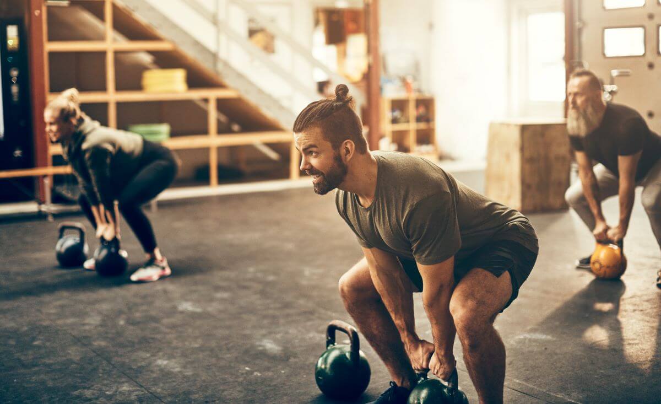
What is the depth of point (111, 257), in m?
4.855
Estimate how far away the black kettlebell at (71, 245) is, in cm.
516.0
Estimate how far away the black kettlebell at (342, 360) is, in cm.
283.6
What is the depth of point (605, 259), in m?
4.445
